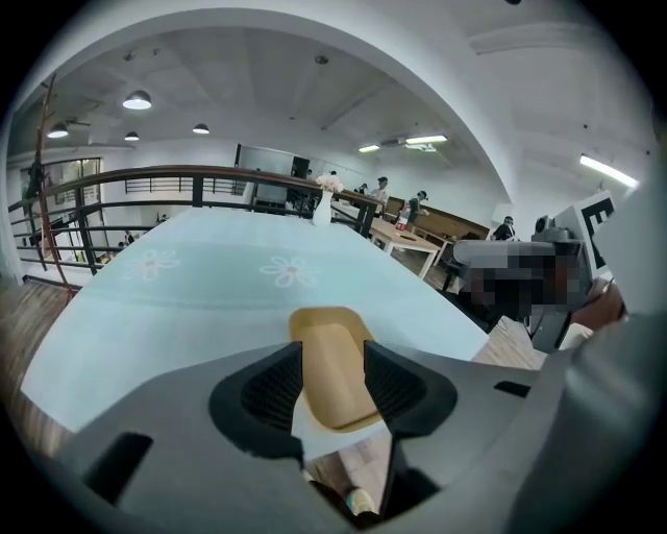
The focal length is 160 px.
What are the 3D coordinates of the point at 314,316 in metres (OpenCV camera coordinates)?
(-0.031, 0.082, 0.249)

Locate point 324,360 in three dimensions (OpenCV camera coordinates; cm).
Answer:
(-1.2, 13.4, 20.4)

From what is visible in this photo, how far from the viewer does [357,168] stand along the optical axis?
6045mm

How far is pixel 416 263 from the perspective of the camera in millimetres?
3600

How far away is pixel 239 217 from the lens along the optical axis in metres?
0.704

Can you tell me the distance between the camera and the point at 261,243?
0.499m

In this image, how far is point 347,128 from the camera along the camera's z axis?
4.464m

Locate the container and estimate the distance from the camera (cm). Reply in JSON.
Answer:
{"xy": [331, 360], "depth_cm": 20.7}

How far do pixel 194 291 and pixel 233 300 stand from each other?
8.7cm

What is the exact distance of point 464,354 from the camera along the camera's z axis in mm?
263

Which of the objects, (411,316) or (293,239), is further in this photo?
(293,239)

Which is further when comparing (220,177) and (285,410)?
(220,177)

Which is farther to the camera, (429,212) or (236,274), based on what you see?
(429,212)

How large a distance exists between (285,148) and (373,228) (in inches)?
237.23

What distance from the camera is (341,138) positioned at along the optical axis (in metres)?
5.288

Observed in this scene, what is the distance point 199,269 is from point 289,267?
0.729 feet

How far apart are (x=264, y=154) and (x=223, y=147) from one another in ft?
5.239

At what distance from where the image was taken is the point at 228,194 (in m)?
4.778
